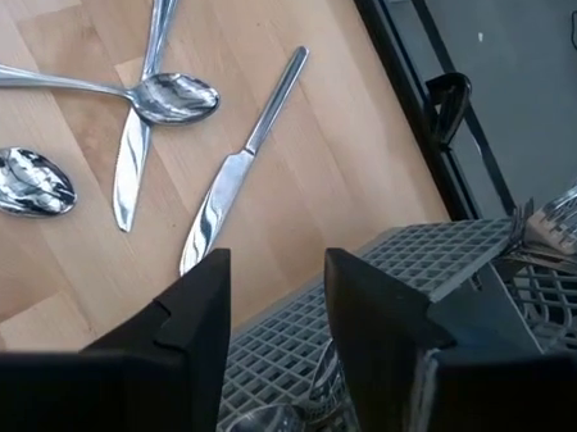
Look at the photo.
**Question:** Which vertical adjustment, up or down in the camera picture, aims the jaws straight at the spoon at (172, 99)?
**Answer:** Nudge it up.

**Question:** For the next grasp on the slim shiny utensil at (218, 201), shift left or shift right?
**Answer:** Left, as far as I can tell.

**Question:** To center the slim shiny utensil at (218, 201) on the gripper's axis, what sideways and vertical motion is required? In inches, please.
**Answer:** Move 1.1 in left and 2.3 in down.

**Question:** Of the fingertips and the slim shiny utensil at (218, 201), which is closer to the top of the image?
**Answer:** The slim shiny utensil at (218, 201) is nearer the top of the image than the fingertips.

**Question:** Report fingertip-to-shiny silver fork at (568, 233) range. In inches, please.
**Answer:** 7.8 in from the fingertips.

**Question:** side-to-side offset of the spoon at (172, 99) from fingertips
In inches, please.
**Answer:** From here, 2.3 in left.

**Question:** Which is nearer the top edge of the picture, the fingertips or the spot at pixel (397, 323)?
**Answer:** The fingertips are closer to the top edge than the spot at pixel (397, 323).

